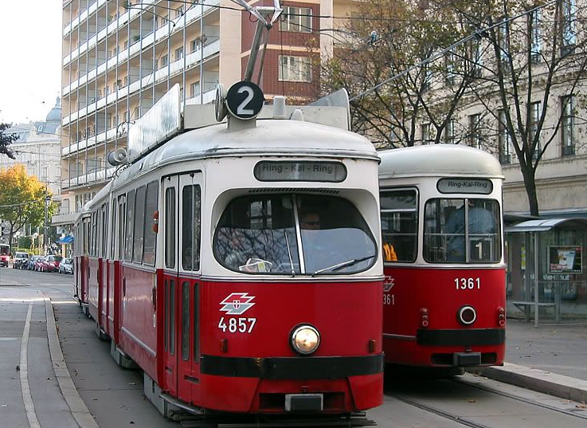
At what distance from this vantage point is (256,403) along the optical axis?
8318 millimetres

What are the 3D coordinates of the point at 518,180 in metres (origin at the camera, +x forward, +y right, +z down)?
(37.70, 8.67, -1.29)

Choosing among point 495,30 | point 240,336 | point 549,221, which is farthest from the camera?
point 495,30

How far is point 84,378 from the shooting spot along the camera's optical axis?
1399 centimetres

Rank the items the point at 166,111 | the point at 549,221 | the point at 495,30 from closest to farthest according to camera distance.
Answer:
the point at 166,111
the point at 549,221
the point at 495,30

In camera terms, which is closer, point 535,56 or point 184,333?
point 184,333

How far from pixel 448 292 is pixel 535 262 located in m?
11.1

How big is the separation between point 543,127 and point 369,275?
2717 cm

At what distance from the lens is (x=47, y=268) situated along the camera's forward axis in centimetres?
7737

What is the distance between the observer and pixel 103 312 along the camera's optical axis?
17.2 meters

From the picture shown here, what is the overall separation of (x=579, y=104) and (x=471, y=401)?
1686cm

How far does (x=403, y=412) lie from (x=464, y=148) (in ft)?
11.5

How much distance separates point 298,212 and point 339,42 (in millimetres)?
24792

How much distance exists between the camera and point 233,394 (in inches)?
328

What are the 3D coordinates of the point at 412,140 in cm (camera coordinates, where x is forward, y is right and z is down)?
(2970, 361, -223)

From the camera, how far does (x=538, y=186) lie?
35953 millimetres

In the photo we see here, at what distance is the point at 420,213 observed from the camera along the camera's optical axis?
40.3 ft

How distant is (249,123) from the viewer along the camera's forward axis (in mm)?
9012

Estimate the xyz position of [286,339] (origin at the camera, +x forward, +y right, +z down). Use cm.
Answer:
(834, -6, 108)

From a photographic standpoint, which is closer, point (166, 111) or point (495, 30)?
point (166, 111)

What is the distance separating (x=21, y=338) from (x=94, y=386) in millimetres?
5903

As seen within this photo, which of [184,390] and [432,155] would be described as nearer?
[184,390]

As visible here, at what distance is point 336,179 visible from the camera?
8.68m
